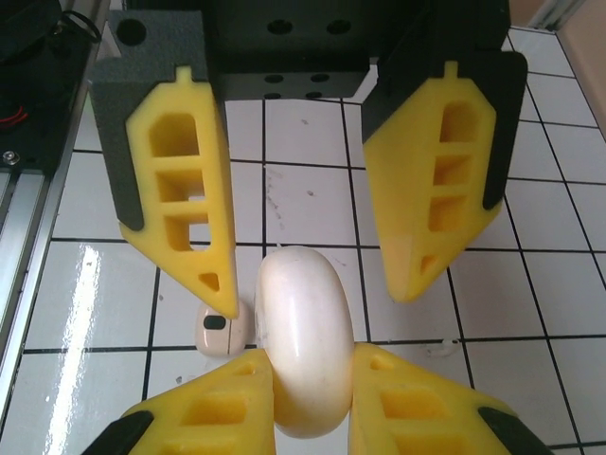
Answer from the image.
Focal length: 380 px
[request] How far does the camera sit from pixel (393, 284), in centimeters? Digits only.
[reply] 11.8
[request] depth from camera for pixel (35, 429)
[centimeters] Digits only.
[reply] 28.4
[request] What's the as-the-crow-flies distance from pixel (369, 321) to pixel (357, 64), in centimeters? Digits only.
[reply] 28.7
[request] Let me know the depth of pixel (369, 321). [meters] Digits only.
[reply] 0.367
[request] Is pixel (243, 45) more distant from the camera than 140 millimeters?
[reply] no
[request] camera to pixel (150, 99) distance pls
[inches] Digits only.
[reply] 3.3
